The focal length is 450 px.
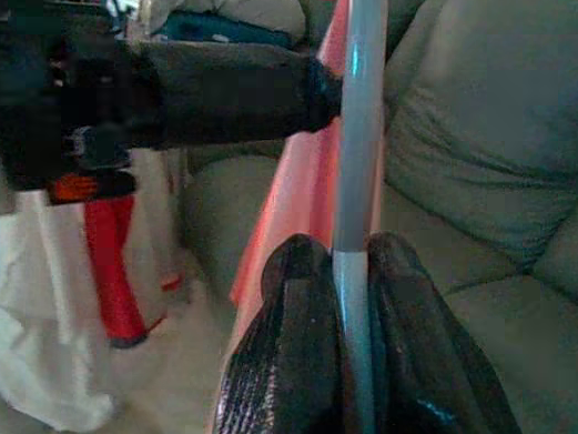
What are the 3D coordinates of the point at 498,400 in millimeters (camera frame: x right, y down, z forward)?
(29, 25, 59)

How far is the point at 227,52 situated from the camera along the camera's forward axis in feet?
0.483

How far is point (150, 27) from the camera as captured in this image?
3.852 ft

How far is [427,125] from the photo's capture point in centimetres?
100.5

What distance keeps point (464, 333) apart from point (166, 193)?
864 millimetres

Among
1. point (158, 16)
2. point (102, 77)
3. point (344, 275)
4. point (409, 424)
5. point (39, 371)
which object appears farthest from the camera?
point (158, 16)

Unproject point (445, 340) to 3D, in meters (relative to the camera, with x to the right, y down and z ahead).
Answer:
(0.023, 0.018, 0.064)

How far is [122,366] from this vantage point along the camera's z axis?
2.924 feet

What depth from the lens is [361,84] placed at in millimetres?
85

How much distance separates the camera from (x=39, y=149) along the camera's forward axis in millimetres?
134

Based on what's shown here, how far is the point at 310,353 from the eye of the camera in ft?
0.204

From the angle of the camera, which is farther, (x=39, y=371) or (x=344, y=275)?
(x=39, y=371)

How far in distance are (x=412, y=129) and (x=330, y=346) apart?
104.6cm

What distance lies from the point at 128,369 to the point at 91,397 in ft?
0.280

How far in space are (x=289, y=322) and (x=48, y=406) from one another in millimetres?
955

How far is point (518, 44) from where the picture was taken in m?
0.874

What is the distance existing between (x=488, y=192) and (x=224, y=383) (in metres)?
0.941

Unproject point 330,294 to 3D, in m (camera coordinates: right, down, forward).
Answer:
(0.007, 0.013, 0.075)

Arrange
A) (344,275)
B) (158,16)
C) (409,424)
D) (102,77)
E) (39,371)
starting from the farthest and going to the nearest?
1. (158,16)
2. (39,371)
3. (102,77)
4. (344,275)
5. (409,424)

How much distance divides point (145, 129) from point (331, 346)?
0.103m

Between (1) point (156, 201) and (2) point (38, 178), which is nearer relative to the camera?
(2) point (38, 178)

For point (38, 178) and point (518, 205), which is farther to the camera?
point (518, 205)

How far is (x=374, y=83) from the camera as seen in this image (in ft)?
0.280
